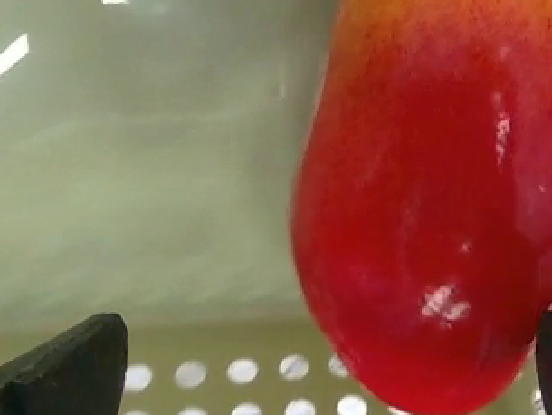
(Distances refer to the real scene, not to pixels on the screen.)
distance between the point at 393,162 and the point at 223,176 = 71 millimetres
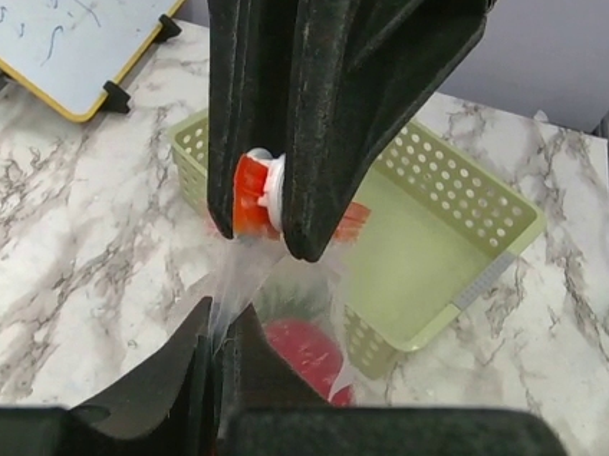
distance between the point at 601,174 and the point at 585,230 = 100 millimetres
